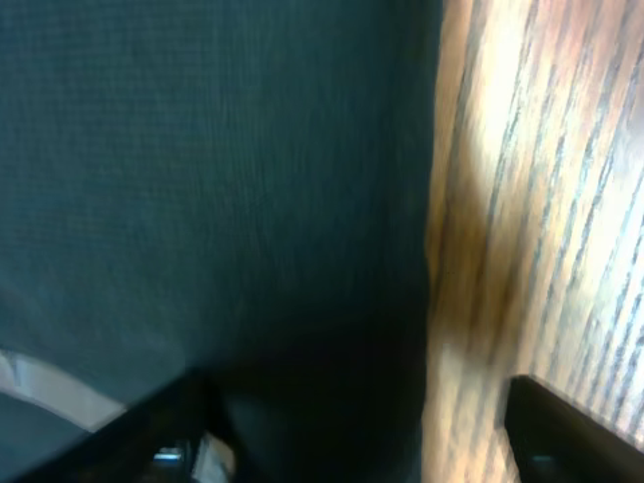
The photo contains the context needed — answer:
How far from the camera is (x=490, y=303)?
0.358ft

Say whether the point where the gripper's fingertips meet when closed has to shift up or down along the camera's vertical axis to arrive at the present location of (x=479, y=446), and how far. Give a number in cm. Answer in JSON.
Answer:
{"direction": "down", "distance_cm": 2.5}

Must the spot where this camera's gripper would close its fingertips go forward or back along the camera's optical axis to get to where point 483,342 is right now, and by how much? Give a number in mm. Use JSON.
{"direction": "forward", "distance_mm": 18}

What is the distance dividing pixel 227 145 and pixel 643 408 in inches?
4.70

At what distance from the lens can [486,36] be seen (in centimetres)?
9.2

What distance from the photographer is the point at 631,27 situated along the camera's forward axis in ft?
0.27

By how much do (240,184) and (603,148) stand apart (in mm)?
81

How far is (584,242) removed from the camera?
0.10 metres

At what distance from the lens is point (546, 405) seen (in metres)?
0.07

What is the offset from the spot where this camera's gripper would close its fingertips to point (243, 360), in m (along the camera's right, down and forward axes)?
(-0.026, -0.005, 0.015)

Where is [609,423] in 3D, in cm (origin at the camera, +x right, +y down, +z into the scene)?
(7.4, 4.7, 10.6)

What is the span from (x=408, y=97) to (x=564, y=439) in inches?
2.83

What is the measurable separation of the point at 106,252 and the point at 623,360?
0.13 m

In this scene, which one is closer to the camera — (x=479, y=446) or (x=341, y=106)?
(x=341, y=106)

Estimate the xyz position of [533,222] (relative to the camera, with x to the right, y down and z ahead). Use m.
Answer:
(0.050, -0.005, 0.099)

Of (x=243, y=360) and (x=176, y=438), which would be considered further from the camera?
(x=243, y=360)

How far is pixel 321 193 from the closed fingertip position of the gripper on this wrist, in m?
0.05

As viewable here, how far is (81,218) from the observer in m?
0.11

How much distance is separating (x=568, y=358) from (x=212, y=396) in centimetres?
9.1

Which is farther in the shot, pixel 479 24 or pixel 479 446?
pixel 479 446

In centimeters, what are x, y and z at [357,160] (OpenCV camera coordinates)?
(0.8, -1.8, 9.8)

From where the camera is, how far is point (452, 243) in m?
0.11

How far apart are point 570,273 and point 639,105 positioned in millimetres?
39

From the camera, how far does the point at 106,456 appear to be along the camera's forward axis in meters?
0.06

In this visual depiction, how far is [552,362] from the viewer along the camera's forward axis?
107 millimetres
